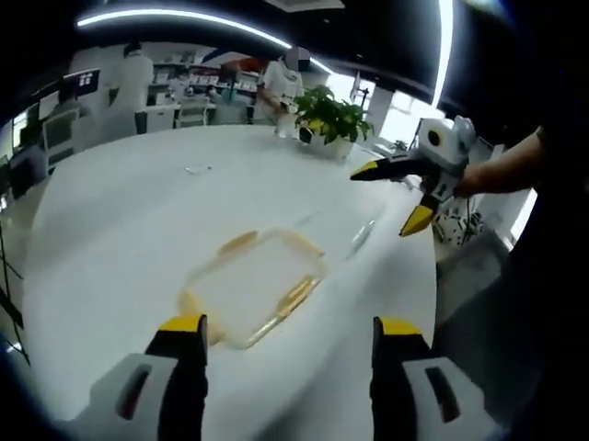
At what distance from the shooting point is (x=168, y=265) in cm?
20.5

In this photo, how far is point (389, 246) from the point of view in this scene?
1.226 feet

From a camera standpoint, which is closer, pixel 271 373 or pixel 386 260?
pixel 271 373

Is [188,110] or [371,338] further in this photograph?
[188,110]

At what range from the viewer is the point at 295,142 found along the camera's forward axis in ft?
3.102

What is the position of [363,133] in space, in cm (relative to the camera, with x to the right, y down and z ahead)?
(32.8, -42.9, 77.5)

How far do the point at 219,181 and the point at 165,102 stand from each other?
5.013 meters

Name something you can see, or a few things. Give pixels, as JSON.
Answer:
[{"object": "clear food container", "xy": [253, 293]}]

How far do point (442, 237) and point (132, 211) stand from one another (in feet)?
12.373

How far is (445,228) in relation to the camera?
288.5 cm

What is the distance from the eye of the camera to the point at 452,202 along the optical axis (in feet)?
0.648

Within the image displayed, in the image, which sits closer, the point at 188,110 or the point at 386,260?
the point at 386,260

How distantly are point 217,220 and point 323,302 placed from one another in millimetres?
207

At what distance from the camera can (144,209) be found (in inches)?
10.64

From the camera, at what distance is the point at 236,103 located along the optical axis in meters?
2.815

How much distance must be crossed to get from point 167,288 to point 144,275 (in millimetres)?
38

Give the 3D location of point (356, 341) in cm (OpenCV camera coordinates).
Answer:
(7.5, 13.3, 18.9)

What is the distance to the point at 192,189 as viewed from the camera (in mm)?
356
